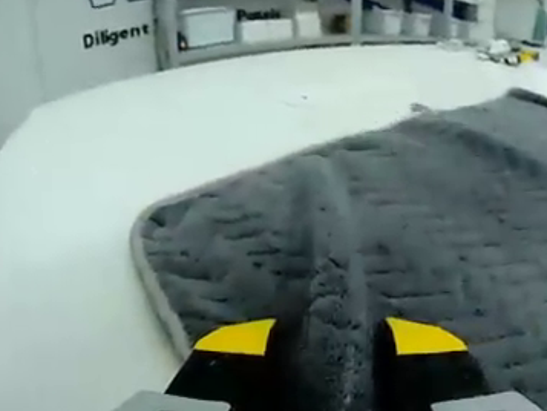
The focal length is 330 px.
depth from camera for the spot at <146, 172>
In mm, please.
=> 274
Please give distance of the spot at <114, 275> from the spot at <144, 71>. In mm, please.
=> 2531
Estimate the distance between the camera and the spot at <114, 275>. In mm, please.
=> 168
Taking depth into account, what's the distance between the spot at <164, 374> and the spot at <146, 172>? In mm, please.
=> 197
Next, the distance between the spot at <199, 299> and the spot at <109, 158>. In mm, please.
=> 239
